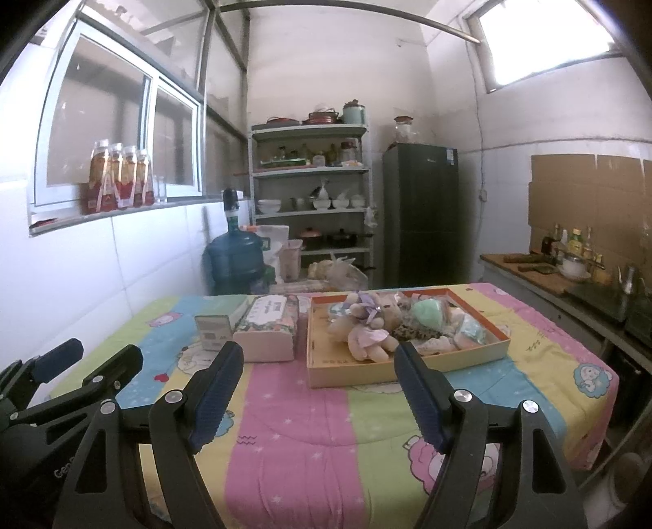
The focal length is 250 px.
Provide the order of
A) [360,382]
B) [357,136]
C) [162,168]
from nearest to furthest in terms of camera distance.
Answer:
[360,382], [162,168], [357,136]

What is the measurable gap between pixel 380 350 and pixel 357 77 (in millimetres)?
2667

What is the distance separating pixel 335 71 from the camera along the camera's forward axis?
1.888 meters

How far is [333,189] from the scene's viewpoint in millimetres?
2184

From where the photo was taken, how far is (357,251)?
211.0cm

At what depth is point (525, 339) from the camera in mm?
317

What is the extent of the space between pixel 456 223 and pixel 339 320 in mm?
1908

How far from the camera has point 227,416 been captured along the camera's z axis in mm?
244

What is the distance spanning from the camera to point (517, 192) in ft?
4.162

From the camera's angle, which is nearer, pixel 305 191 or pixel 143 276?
pixel 143 276

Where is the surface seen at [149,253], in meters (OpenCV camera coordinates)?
(-0.512, -0.074, 0.624)

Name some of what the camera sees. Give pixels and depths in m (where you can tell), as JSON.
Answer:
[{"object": "pink dress", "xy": [367, 333], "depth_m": 0.345}, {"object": "orange tray", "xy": [391, 372]}]

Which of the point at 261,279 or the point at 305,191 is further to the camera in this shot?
the point at 305,191

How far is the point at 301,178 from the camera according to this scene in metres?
2.187

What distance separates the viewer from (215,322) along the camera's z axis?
0.355m

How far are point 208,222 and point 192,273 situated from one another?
1.027 feet

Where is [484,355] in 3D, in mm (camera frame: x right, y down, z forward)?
(226, 106, 283)

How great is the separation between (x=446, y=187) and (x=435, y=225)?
0.333 metres
